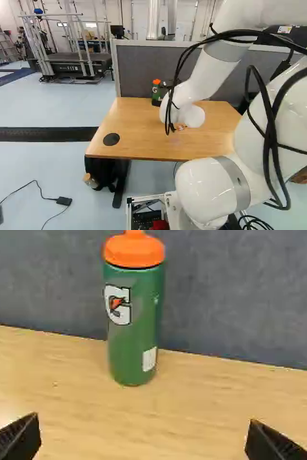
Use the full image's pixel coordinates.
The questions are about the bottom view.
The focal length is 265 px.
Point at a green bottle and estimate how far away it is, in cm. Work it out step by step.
Pixel: (134, 322)
Endpoints: (105, 304), (160, 304)
Apparent size = 160 - 105 = 55 px
Physical size: about 6.8 cm
Distance = focal length * physical size / apparent size = 265 * 6.8 / 55 = 32.8 cm
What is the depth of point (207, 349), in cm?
48.9
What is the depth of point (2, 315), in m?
0.529
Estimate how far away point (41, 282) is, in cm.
46.4
